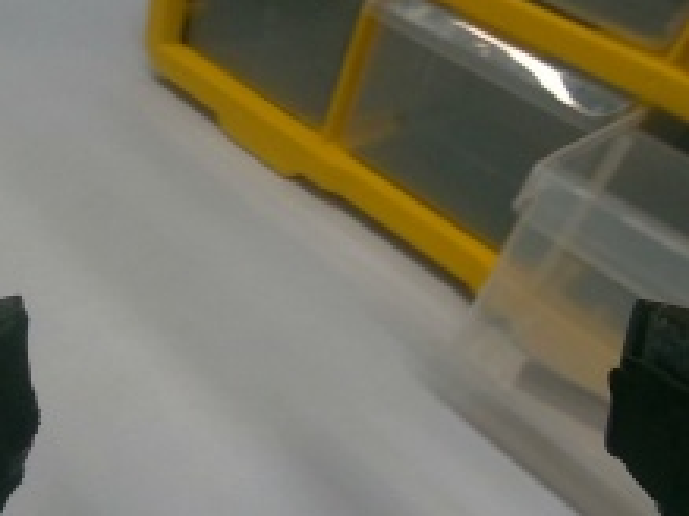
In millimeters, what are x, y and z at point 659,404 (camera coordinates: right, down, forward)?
(37, 18, 87)

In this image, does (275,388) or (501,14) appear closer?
(275,388)

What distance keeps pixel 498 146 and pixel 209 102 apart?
6.41 inches

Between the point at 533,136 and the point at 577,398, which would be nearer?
the point at 577,398

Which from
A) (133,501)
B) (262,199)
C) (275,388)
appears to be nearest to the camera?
(133,501)

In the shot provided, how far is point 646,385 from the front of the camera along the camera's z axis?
8.9 centimetres

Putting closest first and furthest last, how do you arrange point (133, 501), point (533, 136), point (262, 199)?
point (133, 501) → point (533, 136) → point (262, 199)

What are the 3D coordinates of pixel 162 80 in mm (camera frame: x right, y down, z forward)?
(-110, -107, 405)

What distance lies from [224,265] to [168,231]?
31mm

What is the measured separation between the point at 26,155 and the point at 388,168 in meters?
0.170

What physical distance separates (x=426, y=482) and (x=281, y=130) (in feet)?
0.627

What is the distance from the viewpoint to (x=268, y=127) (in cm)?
35.1

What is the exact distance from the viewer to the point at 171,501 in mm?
192

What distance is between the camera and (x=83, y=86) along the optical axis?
37.4cm

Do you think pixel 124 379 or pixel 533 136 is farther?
pixel 533 136

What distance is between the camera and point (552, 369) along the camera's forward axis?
0.715 ft

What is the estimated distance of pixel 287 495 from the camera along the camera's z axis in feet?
0.678

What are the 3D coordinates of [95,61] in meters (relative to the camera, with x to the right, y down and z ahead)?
(-0.149, -0.119, 0.401)

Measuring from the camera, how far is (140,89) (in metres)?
0.388

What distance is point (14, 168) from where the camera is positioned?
294 mm

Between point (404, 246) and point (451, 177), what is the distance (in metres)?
0.043

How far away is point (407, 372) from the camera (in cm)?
26.8

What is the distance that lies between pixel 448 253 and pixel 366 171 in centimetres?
5.7
